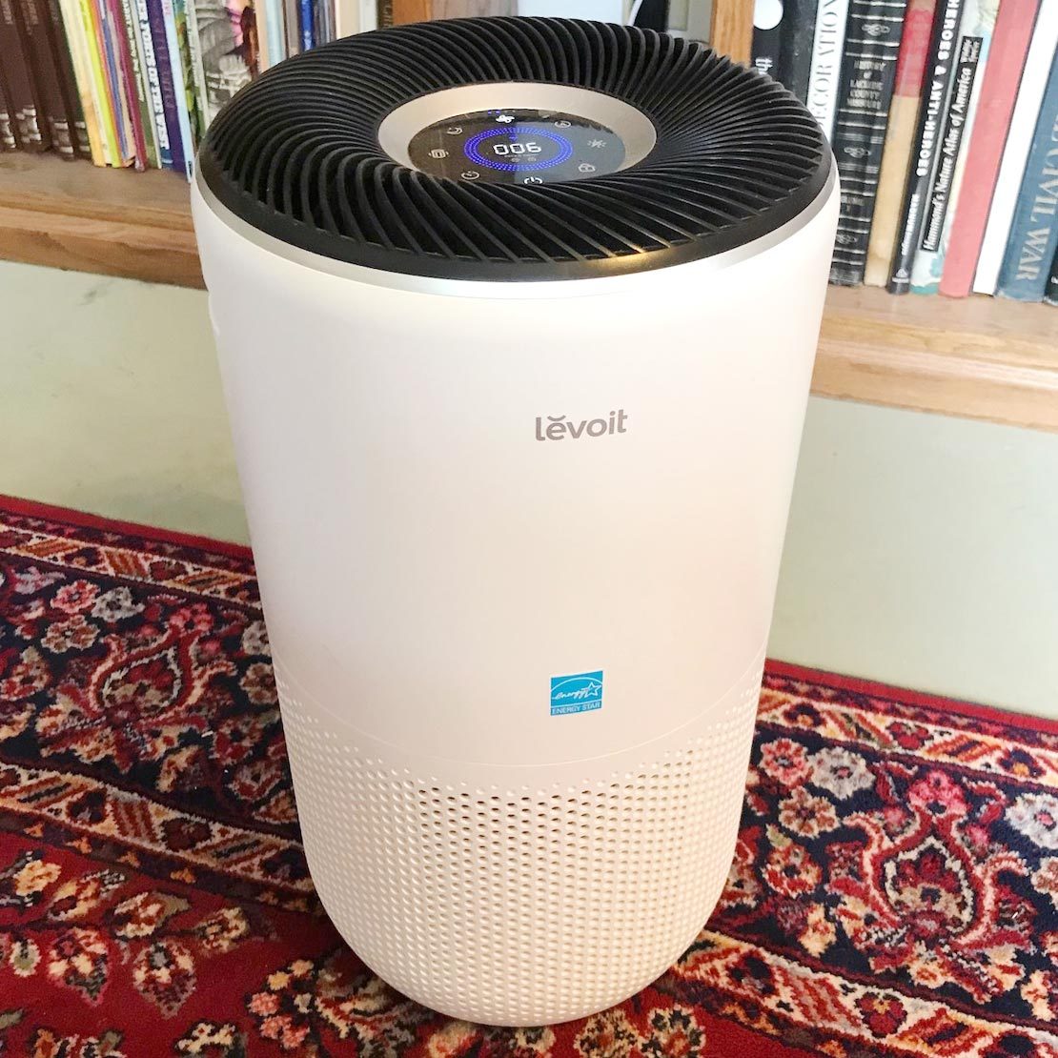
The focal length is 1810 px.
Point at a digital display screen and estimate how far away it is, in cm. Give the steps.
Location: (517, 148)
Edges: (409, 146), (622, 148)
Apparent span = √((622 - 409)² + (148 - 146)²) = 213 px
Actual span ≈ 10.1 cm
Distance = focal length × actual span / apparent span = 1810 × 10.1 / 213 = 85.8 cm
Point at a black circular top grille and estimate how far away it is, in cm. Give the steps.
Location: (516, 230)
Edges: (202, 153), (828, 153)
Apparent span = 828 - 202 = 626 px
Actual span ≈ 27.5 cm
Distance = focal length × actual span / apparent span = 1810 × 27.5 / 626 = 79.5 cm
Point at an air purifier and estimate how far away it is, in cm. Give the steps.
Location: (519, 478)
Edges: (512, 18), (519, 1018)
Apparent span = √((519 - 512)² + (1018 - 18)²) = 1000 px
Actual span ≈ 45.6 cm
Distance = focal length × actual span / apparent span = 1810 × 45.6 / 1000 = 82.5 cm
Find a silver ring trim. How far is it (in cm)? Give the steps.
Location: (505, 288)
Edges: (219, 219), (817, 213)
Apparent span = √((817 - 219)² + (219 - 213)²) = 598 px
Actual span ≈ 24.7 cm
Distance = focal length × actual span / apparent span = 1810 × 24.7 / 598 = 74.8 cm
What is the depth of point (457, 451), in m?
0.765
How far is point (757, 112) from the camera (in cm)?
84.7
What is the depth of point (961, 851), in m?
1.148
